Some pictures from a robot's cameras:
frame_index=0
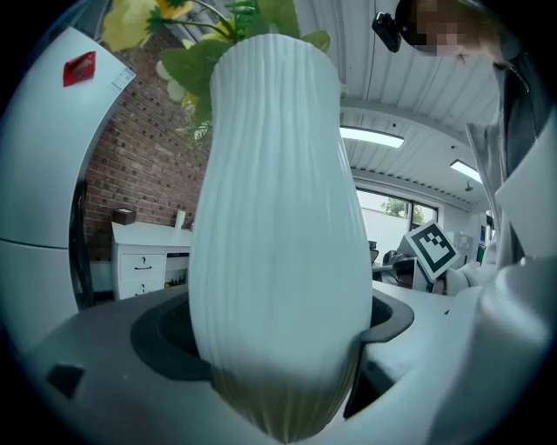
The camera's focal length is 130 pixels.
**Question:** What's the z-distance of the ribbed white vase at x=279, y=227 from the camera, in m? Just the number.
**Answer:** 0.05

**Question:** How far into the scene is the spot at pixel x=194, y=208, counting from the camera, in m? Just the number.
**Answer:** 1.49

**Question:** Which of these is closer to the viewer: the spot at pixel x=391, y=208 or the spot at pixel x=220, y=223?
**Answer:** spot at pixel x=220, y=223

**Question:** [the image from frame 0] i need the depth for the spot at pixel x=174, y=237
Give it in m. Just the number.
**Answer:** 0.91

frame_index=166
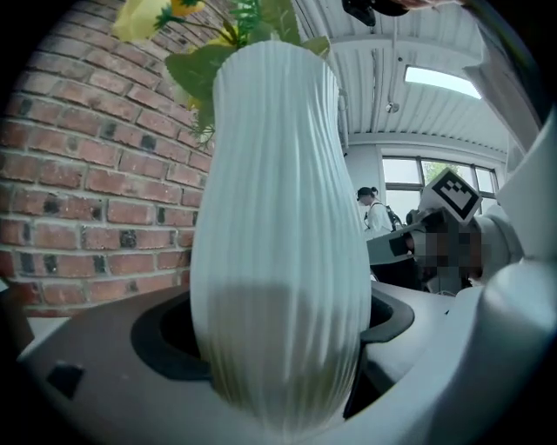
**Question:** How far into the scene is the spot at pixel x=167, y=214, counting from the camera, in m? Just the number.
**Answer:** 0.29

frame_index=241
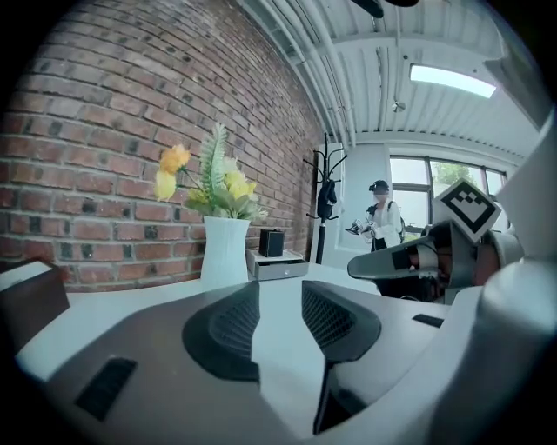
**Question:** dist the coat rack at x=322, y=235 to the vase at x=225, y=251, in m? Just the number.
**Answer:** 0.97

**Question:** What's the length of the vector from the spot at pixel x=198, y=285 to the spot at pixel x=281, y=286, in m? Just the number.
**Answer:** 0.30

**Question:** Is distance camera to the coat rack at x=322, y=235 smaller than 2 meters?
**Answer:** Yes.

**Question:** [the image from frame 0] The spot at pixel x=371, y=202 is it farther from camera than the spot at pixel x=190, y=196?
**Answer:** Yes.

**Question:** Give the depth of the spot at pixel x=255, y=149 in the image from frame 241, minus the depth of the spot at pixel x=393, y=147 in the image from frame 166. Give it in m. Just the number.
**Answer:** -1.31

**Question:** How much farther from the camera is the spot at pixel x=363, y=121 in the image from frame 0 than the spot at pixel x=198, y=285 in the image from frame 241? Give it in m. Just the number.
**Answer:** 1.20

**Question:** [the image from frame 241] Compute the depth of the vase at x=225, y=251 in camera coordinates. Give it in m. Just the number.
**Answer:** 0.21

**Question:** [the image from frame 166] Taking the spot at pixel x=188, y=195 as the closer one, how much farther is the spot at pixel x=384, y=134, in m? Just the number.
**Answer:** 1.61

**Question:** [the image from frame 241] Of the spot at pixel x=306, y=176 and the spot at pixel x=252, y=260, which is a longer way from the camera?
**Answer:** spot at pixel x=306, y=176

